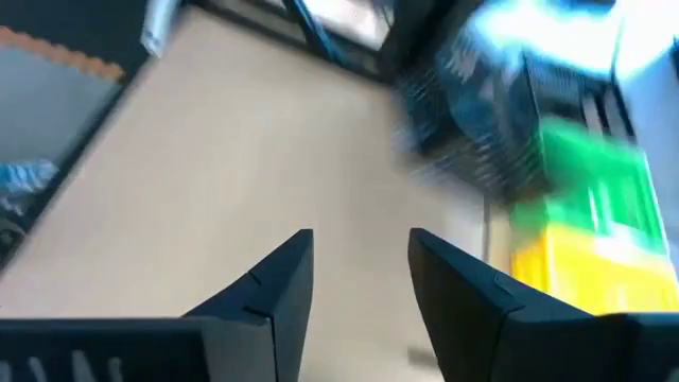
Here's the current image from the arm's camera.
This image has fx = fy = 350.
how far away is the yellow basket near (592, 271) from the camera in this shot
I need it in cm. approximately 33.8 cm
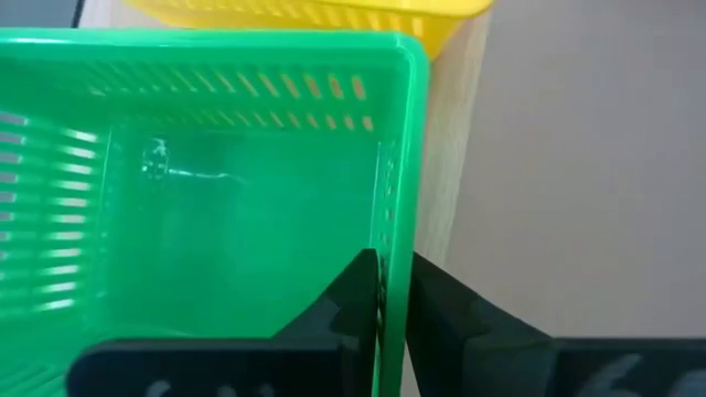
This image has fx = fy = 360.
how far away is the yellow basket near (427, 18) from the camera in this shot
I need it in cm. approximately 16.6 cm
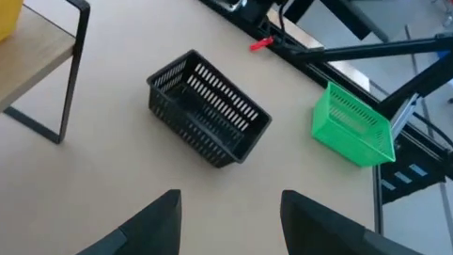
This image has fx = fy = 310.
how far away is the black basket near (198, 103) from the camera in this shot
I need it in cm. approximately 47.3 cm
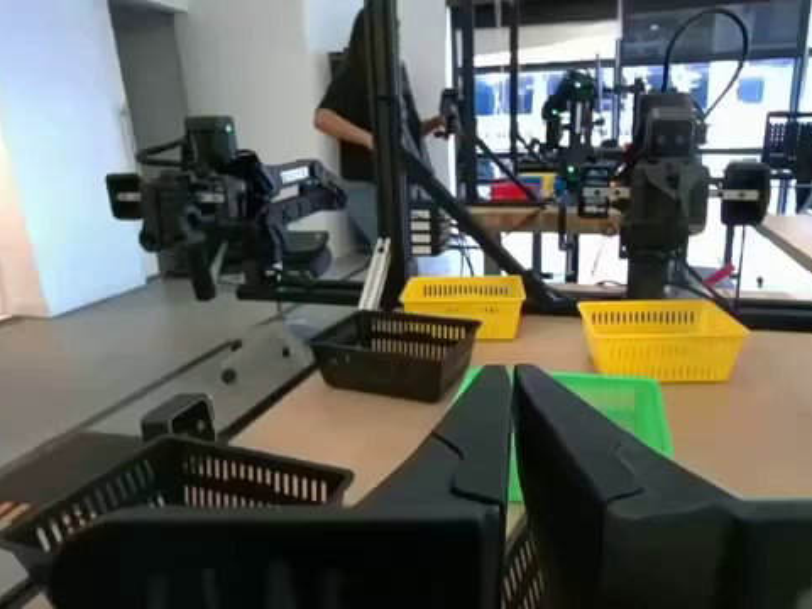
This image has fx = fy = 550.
how far away is the green basket near (625, 396) from the camera in this shot
I need it in cm. approximately 44.5 cm
